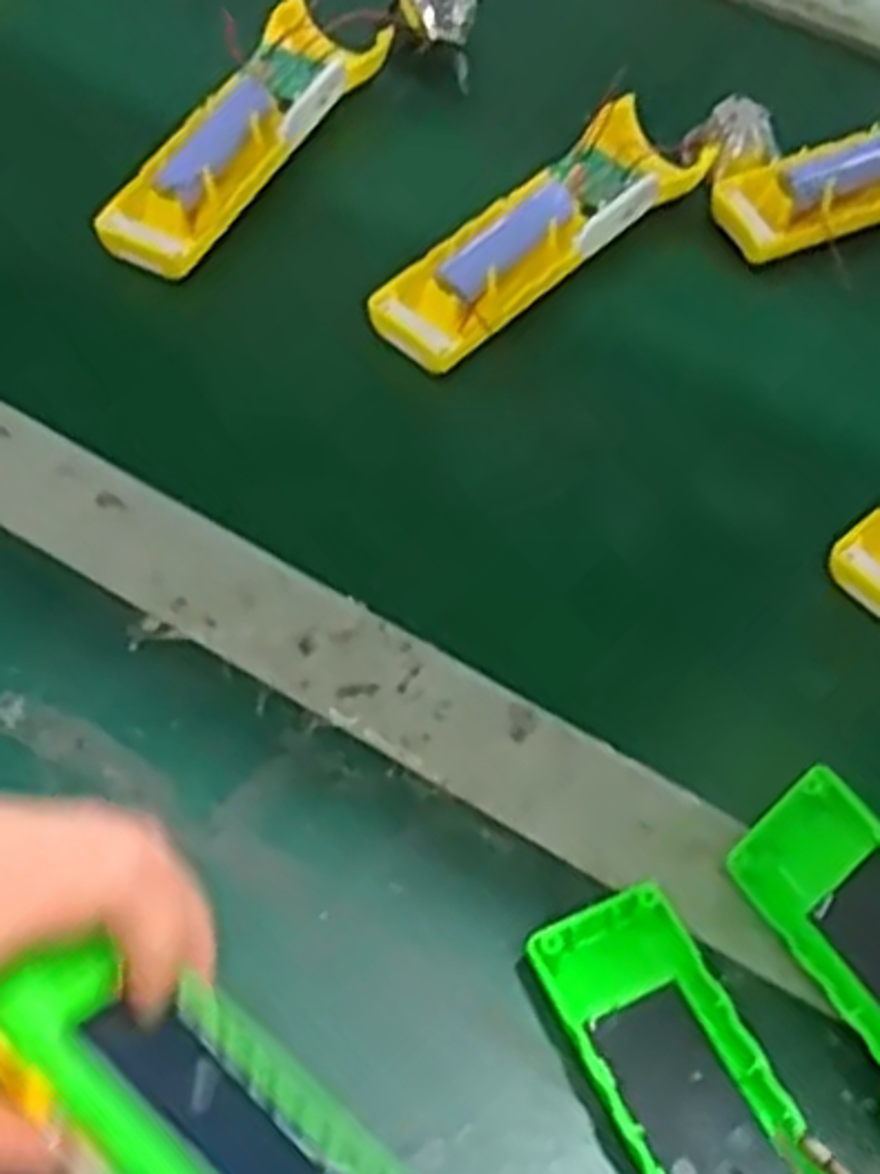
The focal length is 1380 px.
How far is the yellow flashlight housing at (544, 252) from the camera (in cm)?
55.3
